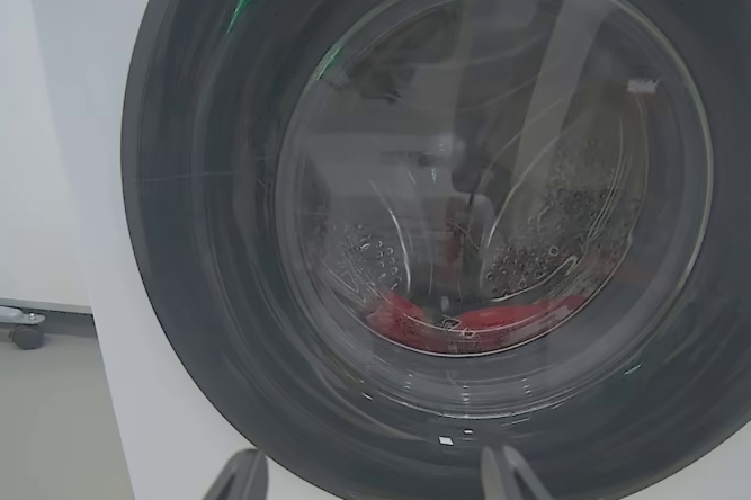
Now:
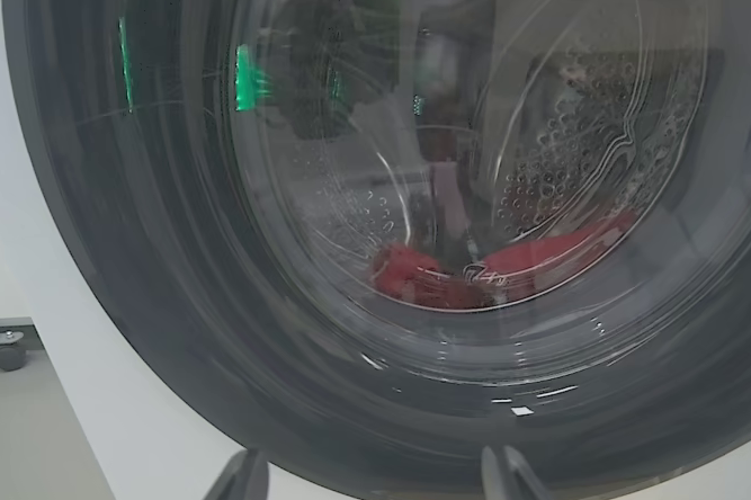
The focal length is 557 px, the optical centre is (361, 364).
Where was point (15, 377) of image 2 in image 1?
[31, 355]
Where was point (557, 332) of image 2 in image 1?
[506, 382]
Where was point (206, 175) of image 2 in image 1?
[249, 225]
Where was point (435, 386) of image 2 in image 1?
[403, 412]
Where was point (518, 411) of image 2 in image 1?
[466, 440]
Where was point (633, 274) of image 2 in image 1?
[571, 345]
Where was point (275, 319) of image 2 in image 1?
[284, 340]
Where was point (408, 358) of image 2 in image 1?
[385, 386]
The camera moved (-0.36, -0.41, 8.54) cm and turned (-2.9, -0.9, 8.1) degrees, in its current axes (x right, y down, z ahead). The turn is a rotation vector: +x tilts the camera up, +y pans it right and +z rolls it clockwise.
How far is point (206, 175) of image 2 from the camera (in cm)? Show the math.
In image 1: (249, 225)
Lens distortion: small
With the camera's turn undone = (249, 225) rotated by (2.9, 0.9, -8.1) degrees = (236, 212)
Disparity in y = 212 - 175 = 37 px
Pixels from centre = 212 - 364 = -152 px
Depth = (focal length * move down - pixels from centre * move ahead) / disparity = (557 * (-0.41) - (-152) * 8.54) / 37 = (-228.37 - (-1298.08)) / 37 = 1069.71 / 37 = 28.9 cm
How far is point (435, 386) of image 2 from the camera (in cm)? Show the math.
In image 1: (403, 412)
Lens distortion: small
With the camera's turn undone = (403, 412) rotated by (2.9, 0.9, -8.1) degrees = (416, 377)
Disparity in x = 416 - 435 = -19 px
Pixels from centre = 416 - 361 = 55 px
Depth = (focal length * move right - pixels from centre * move ahead) / disparity = (557 * (-0.36) - 55 * 8.54) / (-19) = (-200.52 - 469.7) / (-19) = -670.22 / (-19) = 35.3 cm
